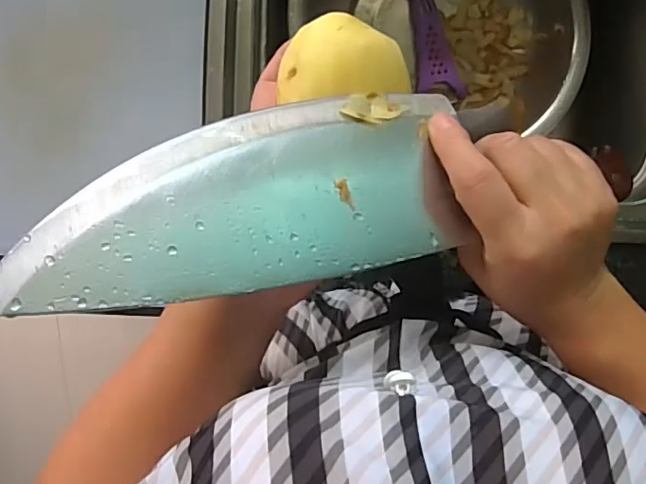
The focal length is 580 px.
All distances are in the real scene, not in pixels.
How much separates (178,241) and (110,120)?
266 millimetres

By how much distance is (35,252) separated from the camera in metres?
0.193

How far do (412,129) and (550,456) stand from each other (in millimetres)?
160

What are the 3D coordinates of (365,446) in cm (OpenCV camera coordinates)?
(1.5, 7.4, 20.1)

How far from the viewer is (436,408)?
221 mm

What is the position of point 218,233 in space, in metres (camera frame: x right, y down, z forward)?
(-0.040, -0.004, 0.222)

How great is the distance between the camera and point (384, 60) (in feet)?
0.892

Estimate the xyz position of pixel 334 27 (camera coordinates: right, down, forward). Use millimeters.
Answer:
(5, -103, 265)

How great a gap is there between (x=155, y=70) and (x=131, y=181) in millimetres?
256

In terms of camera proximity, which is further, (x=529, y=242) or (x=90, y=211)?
(x=529, y=242)

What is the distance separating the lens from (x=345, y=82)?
0.264m

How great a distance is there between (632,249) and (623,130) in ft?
0.509

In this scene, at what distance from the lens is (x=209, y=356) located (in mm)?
293

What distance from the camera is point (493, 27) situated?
2.198 feet

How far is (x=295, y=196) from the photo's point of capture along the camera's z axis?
0.784 feet

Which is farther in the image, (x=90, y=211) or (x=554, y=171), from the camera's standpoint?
(x=554, y=171)

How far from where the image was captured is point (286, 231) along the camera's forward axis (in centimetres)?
23.4

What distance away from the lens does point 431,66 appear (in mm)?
659

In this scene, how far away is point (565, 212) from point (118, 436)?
256mm

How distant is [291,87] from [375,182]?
0.065 metres
